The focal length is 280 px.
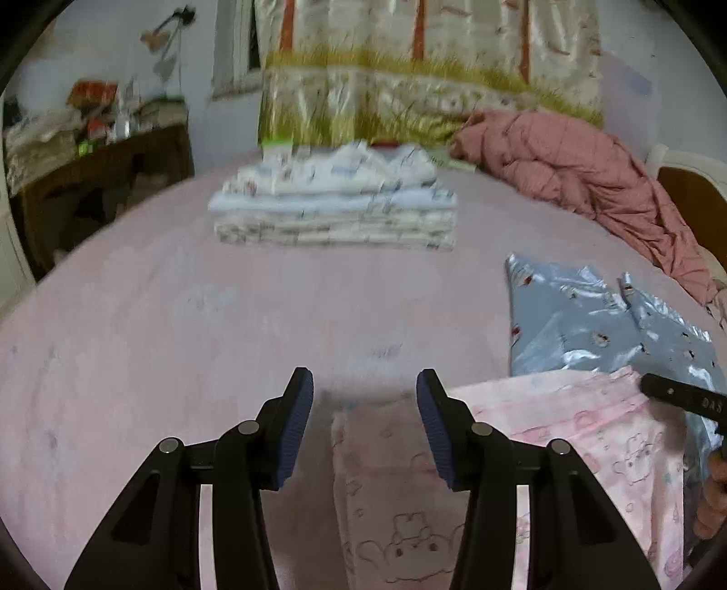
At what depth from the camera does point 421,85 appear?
77.2 centimetres

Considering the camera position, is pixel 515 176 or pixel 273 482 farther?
pixel 515 176

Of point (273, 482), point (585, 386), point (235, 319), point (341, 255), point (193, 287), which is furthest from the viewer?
point (341, 255)

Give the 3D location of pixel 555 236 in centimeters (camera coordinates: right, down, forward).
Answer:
(36.9, -12.9, 43.1)

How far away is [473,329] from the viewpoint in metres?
0.23

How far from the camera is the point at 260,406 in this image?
0.534 feet

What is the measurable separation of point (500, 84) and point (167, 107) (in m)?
1.39

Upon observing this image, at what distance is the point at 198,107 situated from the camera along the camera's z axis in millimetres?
897

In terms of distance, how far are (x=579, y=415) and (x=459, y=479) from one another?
0.15 meters

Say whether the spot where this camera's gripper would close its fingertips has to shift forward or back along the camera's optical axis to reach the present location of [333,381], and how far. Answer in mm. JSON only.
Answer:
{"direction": "forward", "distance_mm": 54}

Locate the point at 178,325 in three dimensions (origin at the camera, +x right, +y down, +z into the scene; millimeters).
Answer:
(-165, 20, 210)

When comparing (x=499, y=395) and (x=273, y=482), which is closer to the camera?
(x=273, y=482)

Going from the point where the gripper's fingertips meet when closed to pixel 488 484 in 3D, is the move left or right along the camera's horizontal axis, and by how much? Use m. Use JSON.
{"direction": "right", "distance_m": 0.031}

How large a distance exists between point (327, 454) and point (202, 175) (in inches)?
33.52

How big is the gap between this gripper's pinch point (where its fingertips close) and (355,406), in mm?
51

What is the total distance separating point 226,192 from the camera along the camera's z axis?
1.030 ft

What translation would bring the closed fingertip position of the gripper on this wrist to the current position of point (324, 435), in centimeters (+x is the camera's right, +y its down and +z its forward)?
(-2.3, 4.4, 2.2)

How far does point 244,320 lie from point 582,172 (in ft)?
3.00

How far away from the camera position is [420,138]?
91.8 centimetres

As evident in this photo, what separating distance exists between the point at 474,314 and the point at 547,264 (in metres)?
0.18

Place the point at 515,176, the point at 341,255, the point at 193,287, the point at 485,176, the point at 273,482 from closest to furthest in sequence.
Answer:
the point at 273,482 < the point at 193,287 < the point at 341,255 < the point at 515,176 < the point at 485,176

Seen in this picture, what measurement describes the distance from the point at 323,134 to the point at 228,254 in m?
0.78

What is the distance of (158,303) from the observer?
22.9 centimetres

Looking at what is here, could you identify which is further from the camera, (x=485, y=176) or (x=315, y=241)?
(x=485, y=176)

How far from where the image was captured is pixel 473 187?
2.008 ft

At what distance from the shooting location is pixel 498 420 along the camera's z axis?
0.15 meters

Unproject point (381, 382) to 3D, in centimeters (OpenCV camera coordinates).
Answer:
(1.3, 5.5, 18.5)
